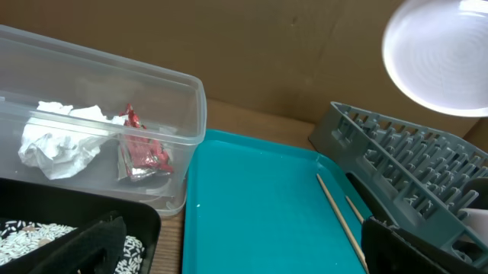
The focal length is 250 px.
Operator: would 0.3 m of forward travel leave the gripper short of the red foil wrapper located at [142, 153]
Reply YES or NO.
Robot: NO.
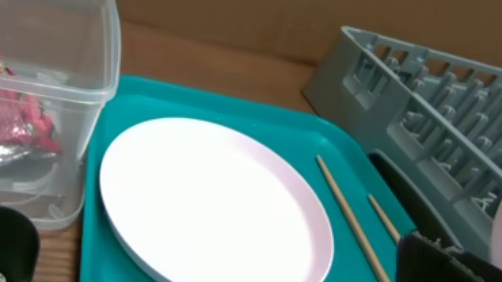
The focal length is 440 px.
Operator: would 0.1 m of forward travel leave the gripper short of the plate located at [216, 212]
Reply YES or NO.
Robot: YES.
